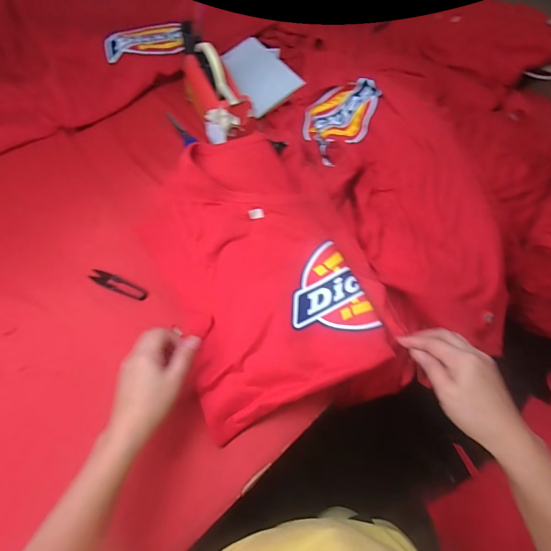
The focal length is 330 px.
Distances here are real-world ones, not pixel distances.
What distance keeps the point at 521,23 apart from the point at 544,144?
254 mm

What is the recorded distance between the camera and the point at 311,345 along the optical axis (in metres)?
0.412

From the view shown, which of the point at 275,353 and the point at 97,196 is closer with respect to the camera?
the point at 275,353

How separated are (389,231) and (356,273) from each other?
8.6 cm

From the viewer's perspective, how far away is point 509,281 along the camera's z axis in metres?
0.601

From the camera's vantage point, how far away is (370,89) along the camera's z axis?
570 mm

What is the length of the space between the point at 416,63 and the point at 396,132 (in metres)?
0.249

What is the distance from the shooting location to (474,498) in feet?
1.579

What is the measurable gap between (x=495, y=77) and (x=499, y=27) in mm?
94

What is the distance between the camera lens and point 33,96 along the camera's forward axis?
605mm

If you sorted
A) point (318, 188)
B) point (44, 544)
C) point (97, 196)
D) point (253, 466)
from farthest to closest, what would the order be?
point (97, 196) > point (318, 188) > point (253, 466) > point (44, 544)

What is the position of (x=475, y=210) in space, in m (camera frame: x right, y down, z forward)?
(0.306, -0.099, 0.501)

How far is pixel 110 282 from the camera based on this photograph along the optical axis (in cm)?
50.4

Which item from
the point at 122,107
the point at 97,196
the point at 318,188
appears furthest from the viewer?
the point at 122,107

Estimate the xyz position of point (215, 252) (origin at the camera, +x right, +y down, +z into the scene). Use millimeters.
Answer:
(-84, -32, 455)

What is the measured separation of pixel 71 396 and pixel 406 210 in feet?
2.610

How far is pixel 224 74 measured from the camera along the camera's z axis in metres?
0.583

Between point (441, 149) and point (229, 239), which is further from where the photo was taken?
point (441, 149)

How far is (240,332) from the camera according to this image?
0.422 metres

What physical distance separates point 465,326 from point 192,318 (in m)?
0.387

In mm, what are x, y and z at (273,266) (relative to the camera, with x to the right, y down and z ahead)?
(-3, -12, 446)

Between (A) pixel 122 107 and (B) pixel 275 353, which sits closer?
(B) pixel 275 353

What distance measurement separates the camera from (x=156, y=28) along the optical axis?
71.7cm
